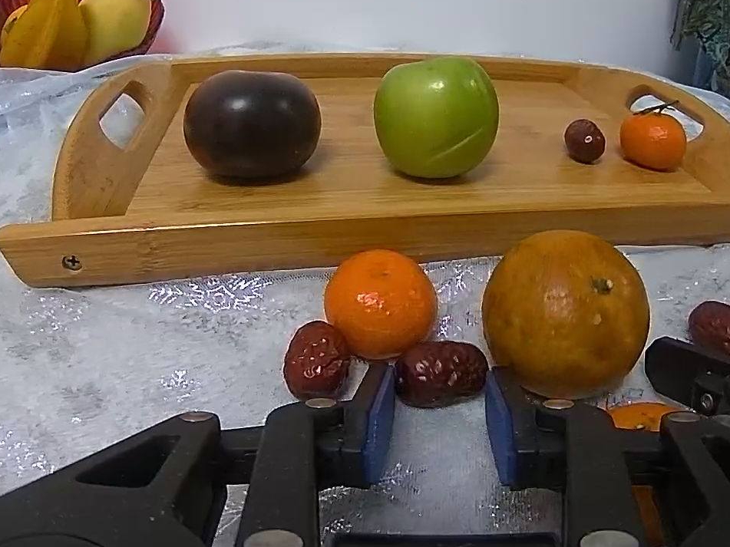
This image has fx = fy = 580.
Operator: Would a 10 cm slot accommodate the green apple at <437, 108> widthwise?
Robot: yep
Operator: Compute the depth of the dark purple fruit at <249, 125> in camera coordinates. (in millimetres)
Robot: Close to 238 mm.
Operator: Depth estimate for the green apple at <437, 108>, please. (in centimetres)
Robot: Estimated at 24.6 cm.
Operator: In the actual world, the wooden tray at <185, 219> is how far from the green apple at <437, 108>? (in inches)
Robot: Best guess: 4.6 in.
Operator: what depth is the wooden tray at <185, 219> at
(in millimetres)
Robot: 189 mm.
